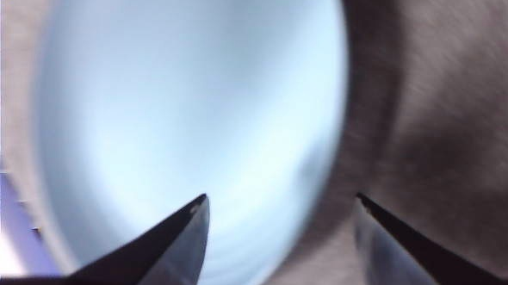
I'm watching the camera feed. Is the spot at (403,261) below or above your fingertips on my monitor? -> below
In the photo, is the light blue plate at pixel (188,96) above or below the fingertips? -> above
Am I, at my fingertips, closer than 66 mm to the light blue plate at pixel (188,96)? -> no
